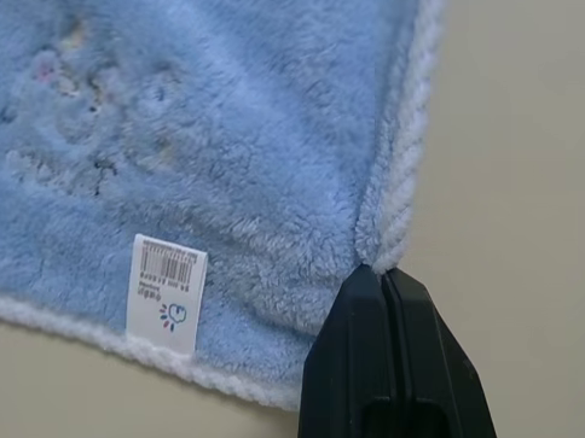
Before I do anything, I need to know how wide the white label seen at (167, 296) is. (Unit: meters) 0.021
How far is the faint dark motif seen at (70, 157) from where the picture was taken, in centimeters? 13.2
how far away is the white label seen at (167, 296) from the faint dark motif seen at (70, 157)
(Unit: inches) 1.9
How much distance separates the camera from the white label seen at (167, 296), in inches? 5.2
